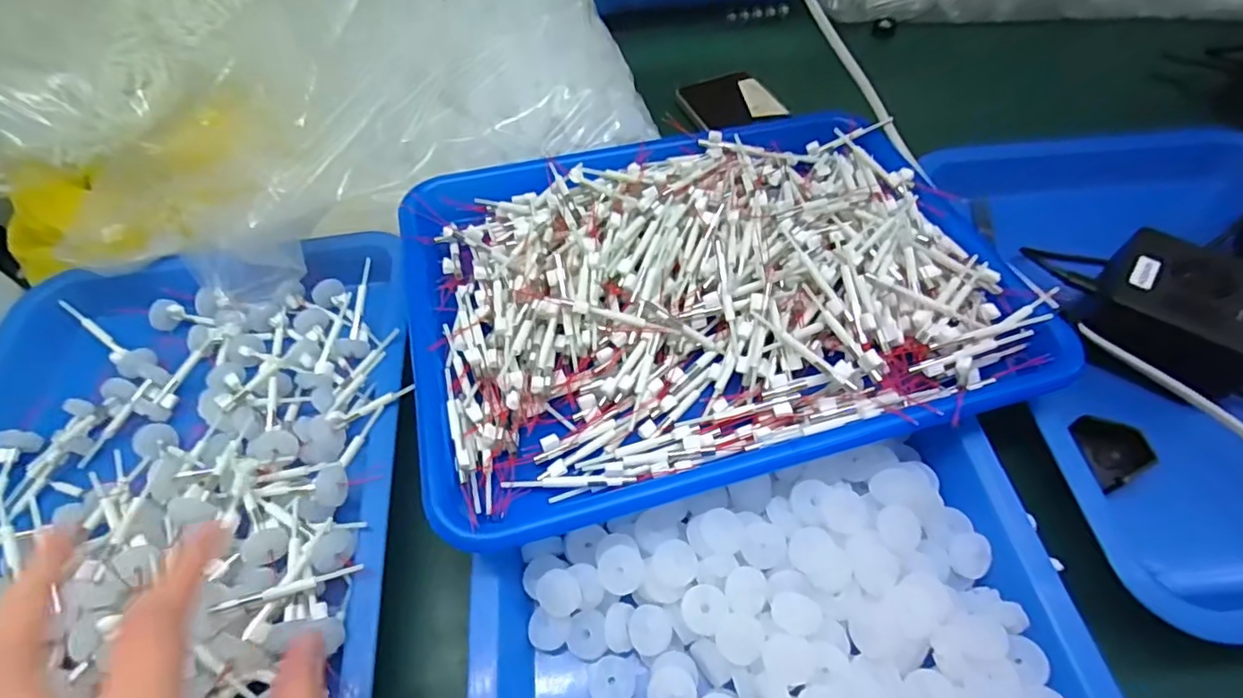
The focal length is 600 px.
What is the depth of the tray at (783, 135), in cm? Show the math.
Endpoints: (424, 517), (1073, 331)
Real size ~ 39.2 cm
Apparent size = sqrt((1073 - 424)**2 + (517 - 331)**2) = 675 px
Distance = focal length * real size / apparent size = 600 * 39.2 / 675 = 34.8 cm
